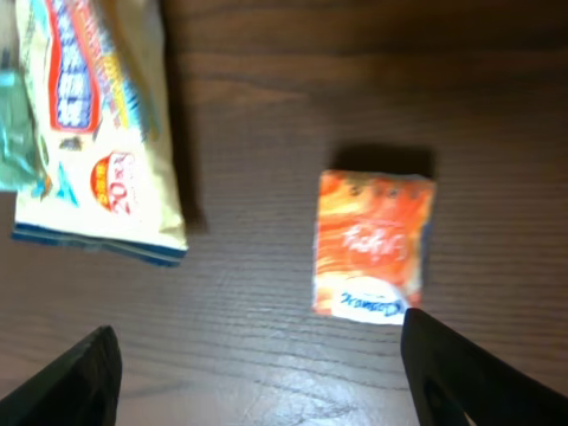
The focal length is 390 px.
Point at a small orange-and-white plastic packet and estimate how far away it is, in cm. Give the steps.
Pixel: (375, 206)
Opposite edges: (365, 322), (378, 174)
Size in pixels = √((378 − 365)² + (322 − 174)²) = 149 px
True size ≈ 7.1 cm
Depth = focal length × true size / size in pixels = 390 × 7.1 / 149 = 18.6 cm
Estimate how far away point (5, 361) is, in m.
0.294
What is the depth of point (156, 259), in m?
0.219
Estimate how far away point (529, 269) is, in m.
0.192
